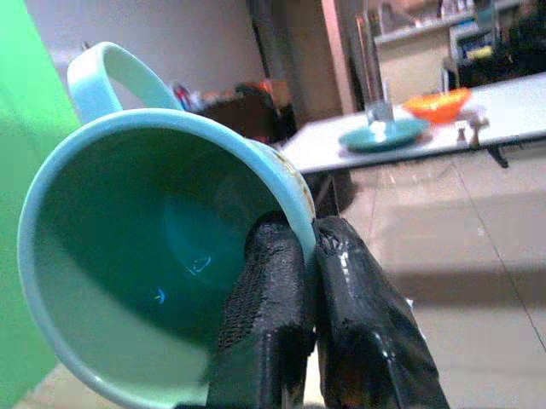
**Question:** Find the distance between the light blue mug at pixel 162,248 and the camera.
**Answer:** Looks like 149 millimeters.

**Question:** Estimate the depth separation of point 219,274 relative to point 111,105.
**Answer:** Point 219,274 sits 56 millimeters further back.

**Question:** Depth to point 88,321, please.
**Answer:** Depth: 100 millimeters.

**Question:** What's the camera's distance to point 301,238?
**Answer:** That's 79 millimeters.

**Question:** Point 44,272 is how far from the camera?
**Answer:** Its depth is about 91 millimeters.

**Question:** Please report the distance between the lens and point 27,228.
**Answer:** 86 millimeters or so.

